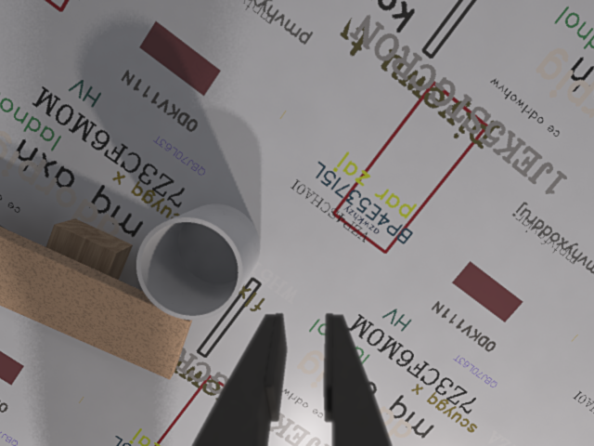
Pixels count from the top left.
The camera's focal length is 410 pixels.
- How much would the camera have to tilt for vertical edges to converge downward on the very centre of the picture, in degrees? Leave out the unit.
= 12
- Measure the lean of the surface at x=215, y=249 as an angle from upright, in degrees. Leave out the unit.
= 90
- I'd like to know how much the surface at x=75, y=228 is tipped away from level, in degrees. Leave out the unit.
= 89
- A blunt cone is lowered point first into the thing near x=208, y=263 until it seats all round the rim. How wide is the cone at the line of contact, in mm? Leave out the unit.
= 57
